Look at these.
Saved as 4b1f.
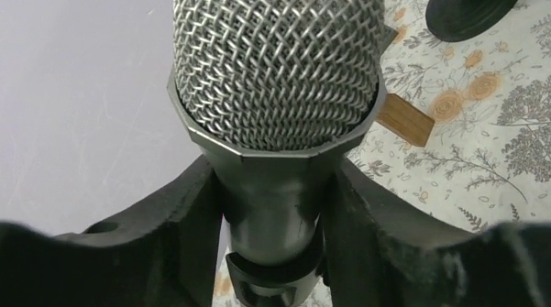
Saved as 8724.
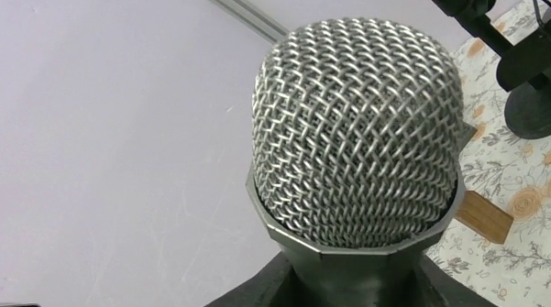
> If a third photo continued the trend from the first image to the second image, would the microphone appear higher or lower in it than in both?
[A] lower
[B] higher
A
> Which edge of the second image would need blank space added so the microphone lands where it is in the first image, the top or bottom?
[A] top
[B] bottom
B
